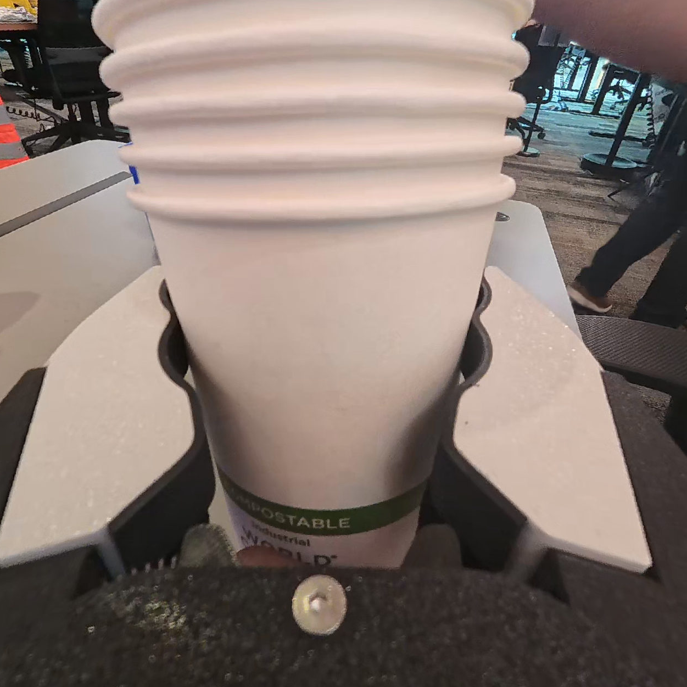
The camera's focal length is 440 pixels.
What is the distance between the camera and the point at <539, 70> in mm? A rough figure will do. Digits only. 3573
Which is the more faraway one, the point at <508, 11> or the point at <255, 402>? point at <255, 402>
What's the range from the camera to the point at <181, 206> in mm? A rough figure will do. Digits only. 70
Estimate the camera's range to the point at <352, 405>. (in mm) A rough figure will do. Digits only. 89
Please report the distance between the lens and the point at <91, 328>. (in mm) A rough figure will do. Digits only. 95
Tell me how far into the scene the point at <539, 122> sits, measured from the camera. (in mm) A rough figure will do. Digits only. 4690
